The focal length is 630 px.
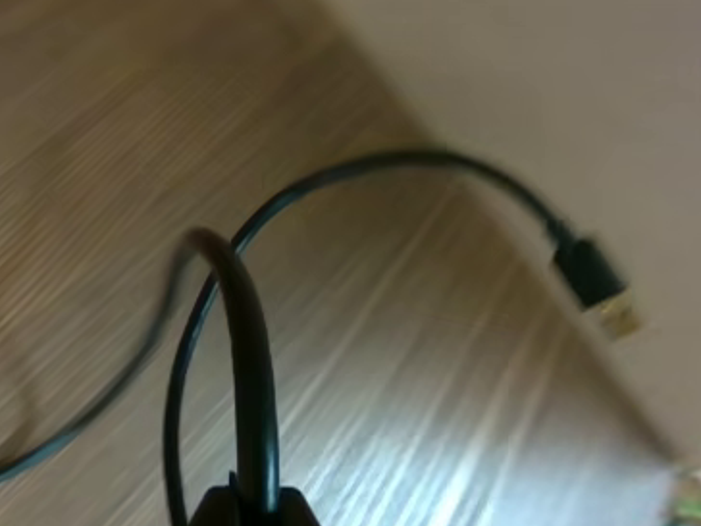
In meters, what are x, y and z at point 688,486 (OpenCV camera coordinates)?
(0.256, 0.172, 0.514)

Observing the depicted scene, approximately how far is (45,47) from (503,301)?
1.025ft

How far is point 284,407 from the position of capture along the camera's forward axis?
31.3 centimetres

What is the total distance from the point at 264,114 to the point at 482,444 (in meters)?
0.23

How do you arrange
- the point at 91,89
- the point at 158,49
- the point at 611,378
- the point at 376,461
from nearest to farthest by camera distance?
the point at 91,89, the point at 158,49, the point at 376,461, the point at 611,378

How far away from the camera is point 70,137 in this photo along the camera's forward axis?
27.6 cm

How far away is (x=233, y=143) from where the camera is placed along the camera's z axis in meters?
0.33

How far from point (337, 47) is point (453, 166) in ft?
0.36

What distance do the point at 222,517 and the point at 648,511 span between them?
1.582 feet

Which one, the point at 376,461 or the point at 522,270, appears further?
the point at 522,270

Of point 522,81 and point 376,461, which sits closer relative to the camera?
point 376,461

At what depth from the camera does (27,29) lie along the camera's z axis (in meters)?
0.28

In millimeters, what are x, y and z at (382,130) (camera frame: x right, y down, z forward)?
(18, -82, 397)

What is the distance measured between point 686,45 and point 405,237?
0.17 m

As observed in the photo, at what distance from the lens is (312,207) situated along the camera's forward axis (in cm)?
35.2

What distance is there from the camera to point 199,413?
0.28 m

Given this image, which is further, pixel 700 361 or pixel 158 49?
pixel 700 361

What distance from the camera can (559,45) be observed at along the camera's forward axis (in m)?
0.35

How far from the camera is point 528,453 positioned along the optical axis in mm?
413

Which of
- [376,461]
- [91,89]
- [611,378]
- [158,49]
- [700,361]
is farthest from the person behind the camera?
[611,378]

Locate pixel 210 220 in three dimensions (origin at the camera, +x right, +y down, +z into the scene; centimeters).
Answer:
(-7.1, -2.1, 31.1)

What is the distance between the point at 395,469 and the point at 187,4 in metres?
0.28

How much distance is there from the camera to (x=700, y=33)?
0.32 meters
